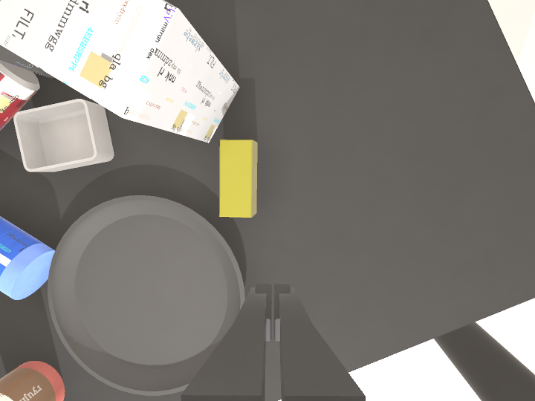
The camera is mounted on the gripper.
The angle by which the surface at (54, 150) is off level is 0°.
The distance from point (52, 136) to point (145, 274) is 6.9 inches.
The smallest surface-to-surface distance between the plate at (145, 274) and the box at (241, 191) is 0.6 inches.
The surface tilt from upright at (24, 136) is 1°.
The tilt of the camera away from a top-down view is 8°.
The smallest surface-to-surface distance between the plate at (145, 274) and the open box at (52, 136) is 1.6 inches.
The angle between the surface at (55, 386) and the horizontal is 89°.
